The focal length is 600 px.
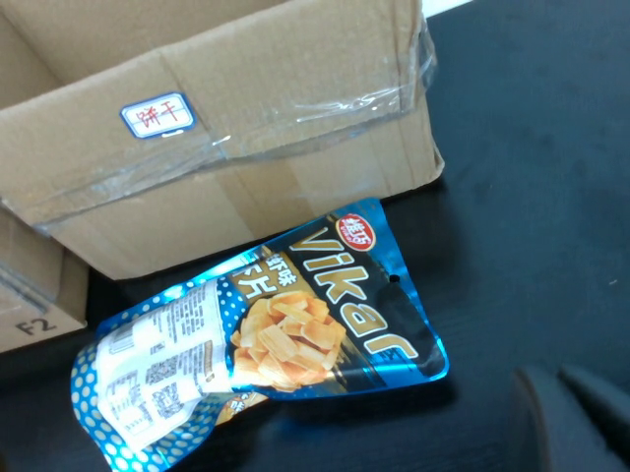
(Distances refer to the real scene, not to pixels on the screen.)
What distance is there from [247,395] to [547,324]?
0.19 meters

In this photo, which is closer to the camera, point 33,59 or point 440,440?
point 440,440

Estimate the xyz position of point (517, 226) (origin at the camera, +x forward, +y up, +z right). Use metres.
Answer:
(0.417, 0.016, 0.142)

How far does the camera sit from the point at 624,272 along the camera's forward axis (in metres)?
0.38

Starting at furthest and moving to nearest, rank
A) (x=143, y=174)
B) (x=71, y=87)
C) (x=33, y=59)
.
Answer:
(x=33, y=59) → (x=143, y=174) → (x=71, y=87)

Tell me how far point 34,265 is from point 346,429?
240mm

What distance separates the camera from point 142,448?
36.4 centimetres

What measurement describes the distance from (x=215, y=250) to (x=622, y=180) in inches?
11.84

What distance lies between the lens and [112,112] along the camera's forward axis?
0.34 metres

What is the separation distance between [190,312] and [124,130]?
0.419 ft

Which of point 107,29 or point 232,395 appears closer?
point 232,395

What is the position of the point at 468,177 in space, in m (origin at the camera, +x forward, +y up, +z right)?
(0.452, 0.054, 0.117)

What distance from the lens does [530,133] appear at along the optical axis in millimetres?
459

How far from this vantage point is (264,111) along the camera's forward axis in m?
0.36

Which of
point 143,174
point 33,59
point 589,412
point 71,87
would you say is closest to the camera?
point 589,412

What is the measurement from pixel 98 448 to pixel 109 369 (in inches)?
2.31

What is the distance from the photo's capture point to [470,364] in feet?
1.22

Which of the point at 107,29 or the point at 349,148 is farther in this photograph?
the point at 107,29

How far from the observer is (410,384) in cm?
37.3

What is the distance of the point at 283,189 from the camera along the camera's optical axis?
1.402 ft

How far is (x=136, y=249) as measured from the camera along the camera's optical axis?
1.502 feet

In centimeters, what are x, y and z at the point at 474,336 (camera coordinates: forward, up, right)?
(38.1, -5.6, 10.3)

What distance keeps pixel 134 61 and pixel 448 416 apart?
0.884 ft
